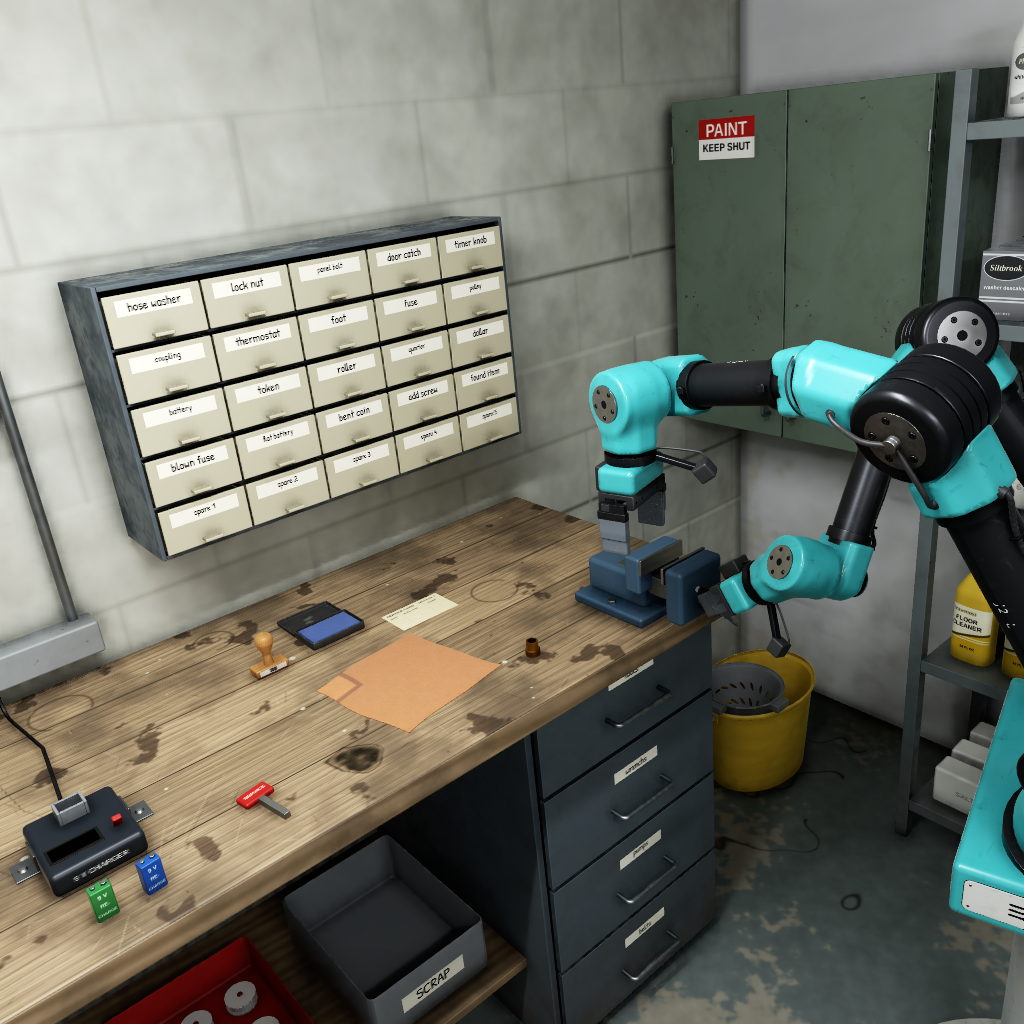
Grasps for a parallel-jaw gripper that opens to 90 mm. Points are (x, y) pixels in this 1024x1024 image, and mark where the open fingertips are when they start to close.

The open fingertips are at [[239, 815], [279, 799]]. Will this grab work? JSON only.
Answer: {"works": true}

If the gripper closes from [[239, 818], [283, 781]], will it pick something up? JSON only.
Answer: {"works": true}

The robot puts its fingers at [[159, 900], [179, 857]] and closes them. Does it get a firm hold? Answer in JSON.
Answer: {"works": false, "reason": "slips"}

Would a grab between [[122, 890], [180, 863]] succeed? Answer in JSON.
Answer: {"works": true}

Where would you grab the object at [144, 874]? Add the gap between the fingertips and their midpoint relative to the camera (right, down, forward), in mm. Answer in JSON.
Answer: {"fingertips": [[132, 887], [170, 866]], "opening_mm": 49, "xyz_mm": [-447, 453, 1145]}

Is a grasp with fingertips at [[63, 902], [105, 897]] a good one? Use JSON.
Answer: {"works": false, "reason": "finger_hits_object"}

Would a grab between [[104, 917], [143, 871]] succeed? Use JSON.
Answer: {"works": false, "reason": "slips"}

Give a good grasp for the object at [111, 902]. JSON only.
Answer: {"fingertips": [[83, 906], [125, 902]]}

